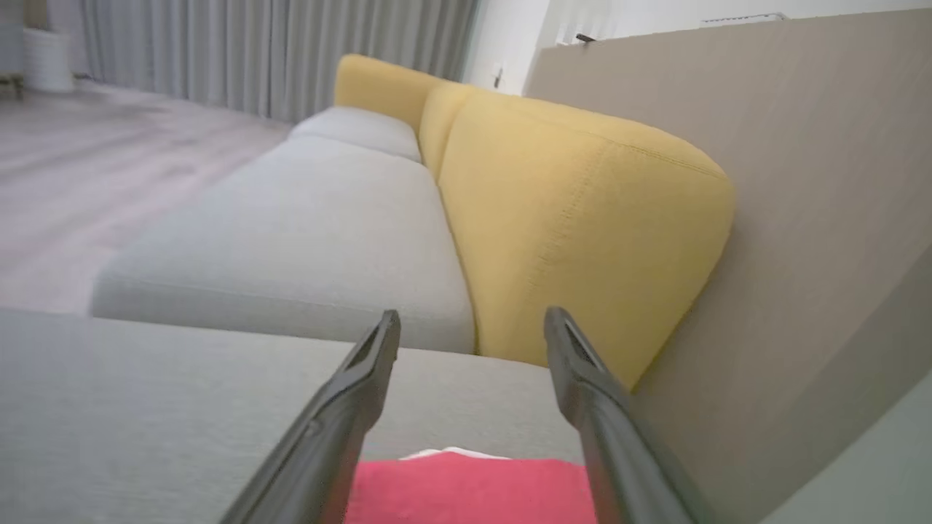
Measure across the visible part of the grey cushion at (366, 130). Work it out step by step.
True size: about 53.0 cm
Opposite edges: (306, 119), (416, 140)
Size in pixels = sqrt((416 - 306)^2 + (140 - 119)^2) = 112 px
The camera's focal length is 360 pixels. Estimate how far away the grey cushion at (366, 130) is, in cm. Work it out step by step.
Distance = focal length * true size / size in pixels = 360 * 53.0 / 112 = 170.4 cm
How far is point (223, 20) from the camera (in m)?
2.63
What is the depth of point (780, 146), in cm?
50.6
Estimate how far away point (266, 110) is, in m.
2.99
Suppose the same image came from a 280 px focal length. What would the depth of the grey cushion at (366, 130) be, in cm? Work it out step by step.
Distance = focal length * true size / size in pixels = 280 * 53.0 / 112 = 132.5 cm
